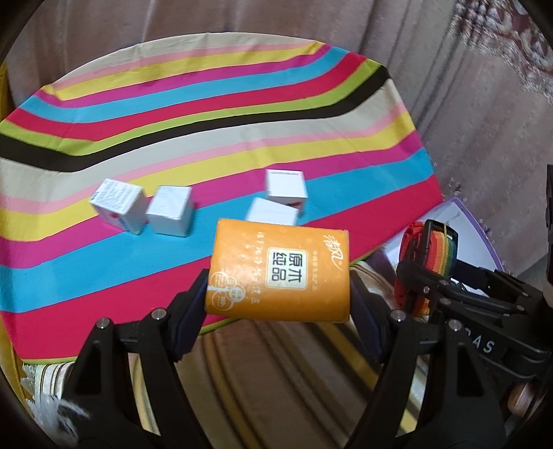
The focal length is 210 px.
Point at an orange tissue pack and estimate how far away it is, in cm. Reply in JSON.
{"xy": [280, 273], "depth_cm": 9.9}
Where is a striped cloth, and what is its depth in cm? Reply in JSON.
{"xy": [207, 121], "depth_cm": 35.8}
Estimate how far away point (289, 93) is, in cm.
46.7
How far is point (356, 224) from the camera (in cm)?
26.3
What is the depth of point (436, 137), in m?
0.762
